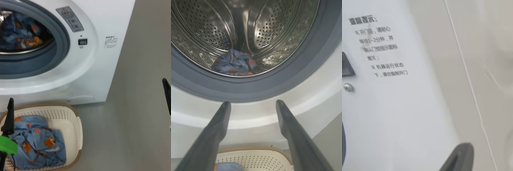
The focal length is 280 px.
1. How far from the spot at pixel (385, 66) is the spot at pixel (425, 90), in millimeters?
Taking depth into account, the spot at pixel (425, 90) and the spot at pixel (385, 66) are 33 mm apart.
2. From where this photo was taken, how far away is the spot at pixel (385, 66), in millimeters?
The camera is separated from the spot at pixel (385, 66) by 228 mm.
3. Find the distance between the spot at pixel (442, 117) and the camera. Report lengths in millimeters.
The estimated depth of the spot at pixel (442, 117) from the camera is 229 mm.
4. distance from camera to the spot at pixel (425, 90), in millimeters?
From where the picture was taken, the spot at pixel (425, 90) is about 223 mm away.
5. What depth does the camera see the spot at pixel (485, 113) at, in millimeters?
The range from the camera to the spot at pixel (485, 113) is 286 mm.
6. What depth does the camera see the spot at pixel (389, 88) at, in millimeters?
In this image, the depth of the spot at pixel (389, 88) is roughly 238 mm.
7. depth from camera for the spot at pixel (505, 23)
Report lengths in millimeters.
The spot at pixel (505, 23) has a depth from the camera of 373 mm.
8. Compute the depth of the spot at pixel (375, 95) in camera coordinates. Report lengths in millimeters.
In camera coordinates, the spot at pixel (375, 95) has a depth of 249 mm.
